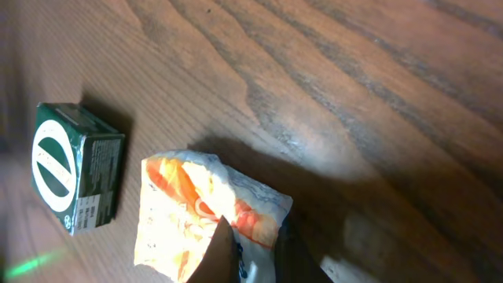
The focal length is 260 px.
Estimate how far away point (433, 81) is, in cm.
7.3
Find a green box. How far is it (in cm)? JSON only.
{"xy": [77, 144], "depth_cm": 13.7}
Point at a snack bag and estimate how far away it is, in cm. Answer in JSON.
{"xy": [196, 191], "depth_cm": 10.0}
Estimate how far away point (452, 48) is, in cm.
7.0
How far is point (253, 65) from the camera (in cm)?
10.4
